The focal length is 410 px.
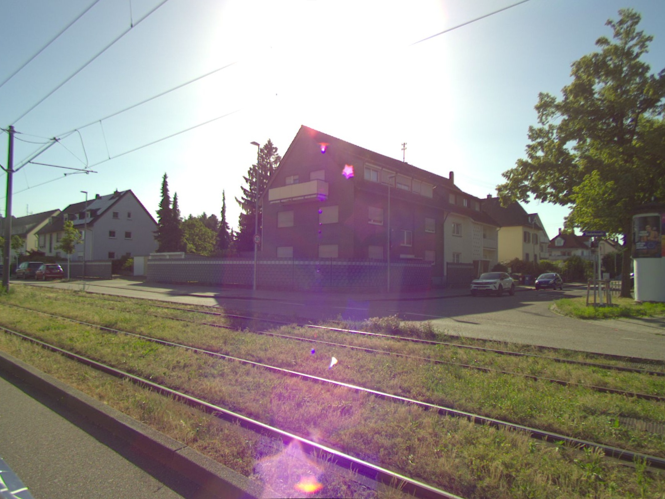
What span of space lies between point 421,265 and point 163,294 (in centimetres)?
1712

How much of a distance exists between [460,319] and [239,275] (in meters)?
16.3

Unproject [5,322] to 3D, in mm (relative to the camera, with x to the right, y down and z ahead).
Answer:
(-8140, 1766, 9977)

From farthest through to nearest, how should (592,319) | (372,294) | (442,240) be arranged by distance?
(442,240), (372,294), (592,319)

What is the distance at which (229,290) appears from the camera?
2646 cm

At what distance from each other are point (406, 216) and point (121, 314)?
82.7 feet

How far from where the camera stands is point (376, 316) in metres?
13.4

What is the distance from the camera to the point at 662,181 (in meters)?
23.1

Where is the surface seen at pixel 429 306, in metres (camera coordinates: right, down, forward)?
(4.40, 2.51, 19.07)

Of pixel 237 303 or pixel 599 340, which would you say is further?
pixel 237 303

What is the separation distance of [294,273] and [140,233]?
143 feet

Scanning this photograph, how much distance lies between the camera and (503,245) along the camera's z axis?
186ft

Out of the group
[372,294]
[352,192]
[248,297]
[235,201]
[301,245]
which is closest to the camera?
[248,297]

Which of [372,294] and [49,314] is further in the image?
[372,294]

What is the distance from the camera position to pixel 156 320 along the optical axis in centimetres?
1100

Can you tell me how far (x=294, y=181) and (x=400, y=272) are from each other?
11.2 m

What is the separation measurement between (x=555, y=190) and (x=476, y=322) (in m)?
13.8

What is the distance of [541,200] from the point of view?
77.2ft

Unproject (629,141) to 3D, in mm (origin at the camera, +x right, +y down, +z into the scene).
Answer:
(15586, -5530, 22477)

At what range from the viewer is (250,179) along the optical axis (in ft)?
180

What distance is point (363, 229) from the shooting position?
28.9 meters

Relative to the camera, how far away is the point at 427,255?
35.9 metres

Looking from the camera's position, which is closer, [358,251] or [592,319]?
[592,319]
